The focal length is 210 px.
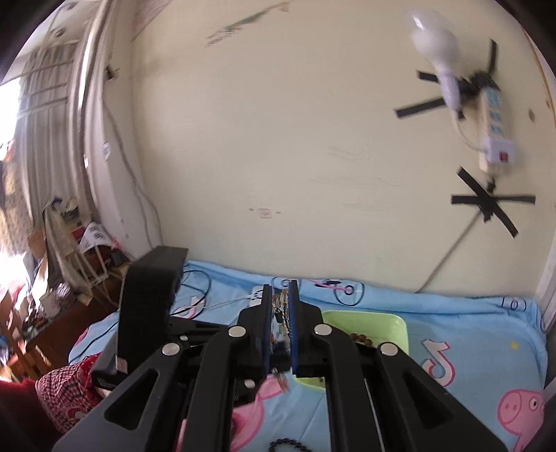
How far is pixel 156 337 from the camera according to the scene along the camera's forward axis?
96 millimetres

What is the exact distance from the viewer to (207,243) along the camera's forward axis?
0.673 metres

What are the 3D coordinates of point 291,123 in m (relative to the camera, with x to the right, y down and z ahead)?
(0.025, -0.236, 0.398)

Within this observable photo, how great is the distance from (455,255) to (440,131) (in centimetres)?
24.6

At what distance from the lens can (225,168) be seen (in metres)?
0.523

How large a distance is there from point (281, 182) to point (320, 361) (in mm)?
432

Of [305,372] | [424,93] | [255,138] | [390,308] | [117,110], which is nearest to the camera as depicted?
[305,372]

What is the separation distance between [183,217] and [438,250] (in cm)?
74.5

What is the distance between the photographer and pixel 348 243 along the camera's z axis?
0.445 meters

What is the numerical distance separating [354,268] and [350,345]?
0.416 meters

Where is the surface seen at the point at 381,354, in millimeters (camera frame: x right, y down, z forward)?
(37, 43, 63)

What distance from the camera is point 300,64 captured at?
0.328 meters

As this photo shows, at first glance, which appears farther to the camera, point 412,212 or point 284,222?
point 284,222

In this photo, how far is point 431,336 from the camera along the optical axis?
30.8cm

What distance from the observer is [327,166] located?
402 millimetres

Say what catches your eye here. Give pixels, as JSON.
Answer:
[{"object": "power strip", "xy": [495, 132]}]

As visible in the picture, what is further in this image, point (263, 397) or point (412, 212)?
point (412, 212)

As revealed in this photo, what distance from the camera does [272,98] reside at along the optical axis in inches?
15.37
